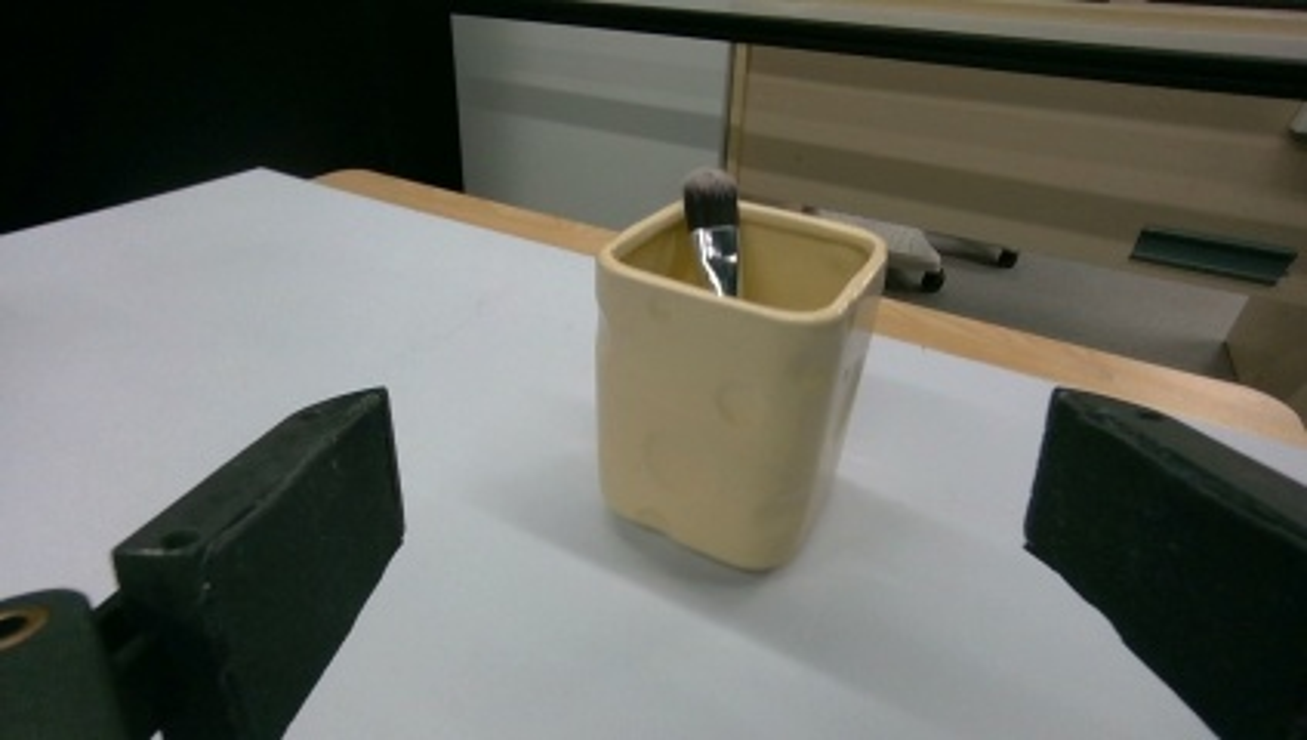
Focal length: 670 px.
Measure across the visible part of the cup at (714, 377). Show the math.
Actual span ~ 12.8 cm
Endpoints: (676, 541), (755, 205)
Span in the image = sqrt((755 - 676)**2 + (541 - 205)**2) = 345 px
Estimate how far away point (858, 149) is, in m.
1.347
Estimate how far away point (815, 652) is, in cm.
21.4
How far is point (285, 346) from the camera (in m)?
0.362
